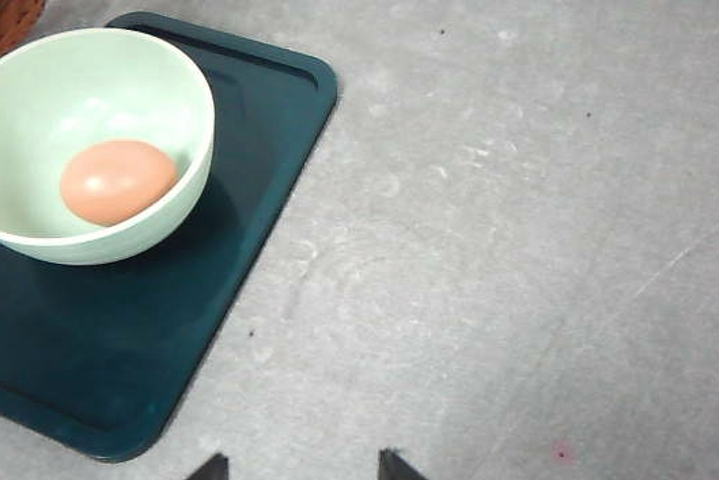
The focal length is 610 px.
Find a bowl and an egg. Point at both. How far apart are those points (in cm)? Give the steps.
Bowl: at (69, 91), depth ~ 33.5 cm
Egg: at (113, 180), depth ~ 30.9 cm
Difference in the image plane ~ 6.2 cm
Depth difference = 33.5 - 30.9 = 2.6 cm
Total distance = sqrt(difference in the image plane**2 + depth difference**2) = sqrt(6.2**2 + 2.6**2) = 6.7 cm
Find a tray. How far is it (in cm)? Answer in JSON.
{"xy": [86, 354], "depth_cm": 31.2}
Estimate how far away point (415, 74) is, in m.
0.383
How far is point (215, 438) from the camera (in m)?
0.295
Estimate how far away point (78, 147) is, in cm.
34.6
